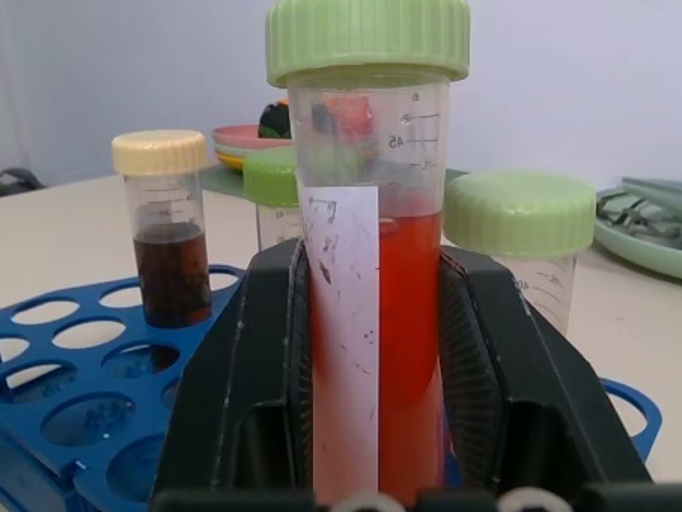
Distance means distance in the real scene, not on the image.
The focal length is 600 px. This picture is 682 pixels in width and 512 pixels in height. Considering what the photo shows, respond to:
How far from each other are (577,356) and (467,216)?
53mm

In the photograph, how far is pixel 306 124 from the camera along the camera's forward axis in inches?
3.62

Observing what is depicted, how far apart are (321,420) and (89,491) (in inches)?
3.00

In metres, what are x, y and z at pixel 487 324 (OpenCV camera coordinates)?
(0.018, 0.009, 0.076)

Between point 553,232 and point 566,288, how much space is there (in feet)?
0.082

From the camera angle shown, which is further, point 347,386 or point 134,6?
point 134,6

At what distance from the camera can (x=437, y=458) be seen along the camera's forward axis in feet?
0.345

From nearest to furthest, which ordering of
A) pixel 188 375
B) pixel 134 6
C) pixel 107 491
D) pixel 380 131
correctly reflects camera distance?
pixel 188 375, pixel 380 131, pixel 107 491, pixel 134 6

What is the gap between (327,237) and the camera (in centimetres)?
9.2

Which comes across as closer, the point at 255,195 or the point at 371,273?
the point at 371,273

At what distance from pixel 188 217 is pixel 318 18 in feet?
0.503

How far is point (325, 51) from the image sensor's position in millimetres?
82

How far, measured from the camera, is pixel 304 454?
0.068 metres

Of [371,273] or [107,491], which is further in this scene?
[107,491]

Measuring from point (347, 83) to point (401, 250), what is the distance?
2.6 centimetres

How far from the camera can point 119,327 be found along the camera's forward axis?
0.268 m

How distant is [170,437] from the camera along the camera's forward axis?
6.4 centimetres

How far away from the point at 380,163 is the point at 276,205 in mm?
76

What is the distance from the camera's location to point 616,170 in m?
0.550

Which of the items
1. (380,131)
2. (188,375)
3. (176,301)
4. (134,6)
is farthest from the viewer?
(134,6)

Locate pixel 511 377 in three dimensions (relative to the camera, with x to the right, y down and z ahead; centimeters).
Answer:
(1.9, 1.4, 6.7)

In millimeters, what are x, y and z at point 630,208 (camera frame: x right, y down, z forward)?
(208, -34, 435)

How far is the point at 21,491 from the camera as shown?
0.636 ft
